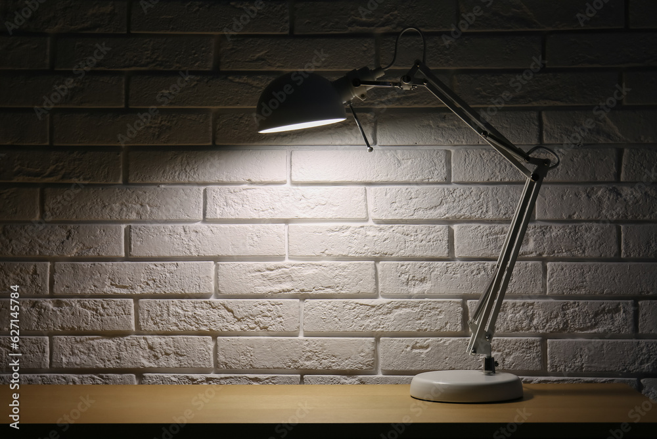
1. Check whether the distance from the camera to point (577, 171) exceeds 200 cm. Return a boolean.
False
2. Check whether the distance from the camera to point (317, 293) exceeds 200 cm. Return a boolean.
False
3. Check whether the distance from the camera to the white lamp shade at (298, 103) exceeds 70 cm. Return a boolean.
True
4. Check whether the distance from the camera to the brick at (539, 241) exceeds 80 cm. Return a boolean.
True
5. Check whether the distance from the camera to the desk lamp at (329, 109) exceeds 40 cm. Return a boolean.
True
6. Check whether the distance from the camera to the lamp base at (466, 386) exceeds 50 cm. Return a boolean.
True
